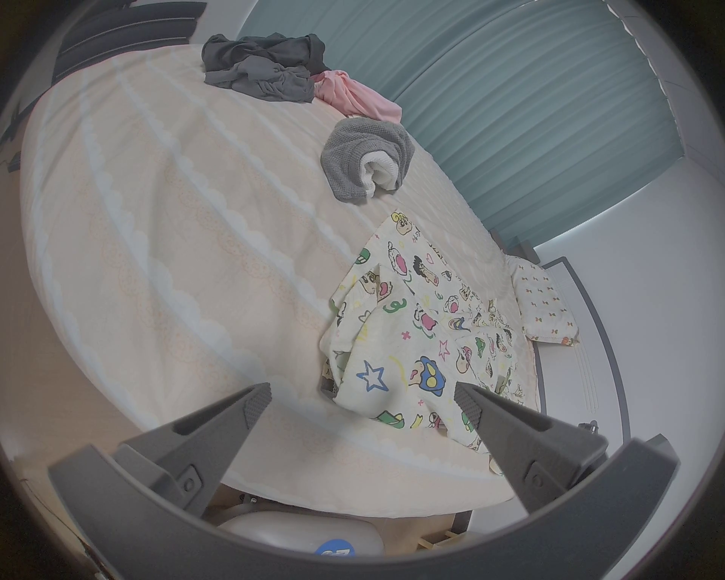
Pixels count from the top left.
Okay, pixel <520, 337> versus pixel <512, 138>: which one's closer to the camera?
Pixel <520, 337>.

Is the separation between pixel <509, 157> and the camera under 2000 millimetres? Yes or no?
Yes.

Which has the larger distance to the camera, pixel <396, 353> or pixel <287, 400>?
Pixel <396, 353>.

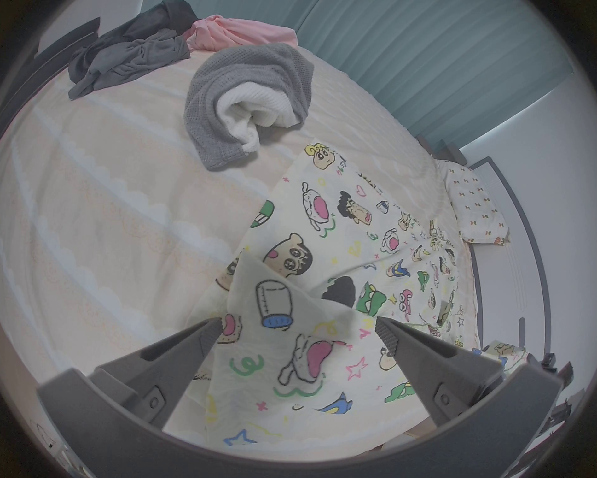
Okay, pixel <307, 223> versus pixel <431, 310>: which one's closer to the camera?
Pixel <307, 223>.

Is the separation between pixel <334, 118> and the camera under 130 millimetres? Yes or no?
No.

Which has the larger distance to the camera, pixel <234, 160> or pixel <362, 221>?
Pixel <362, 221>.

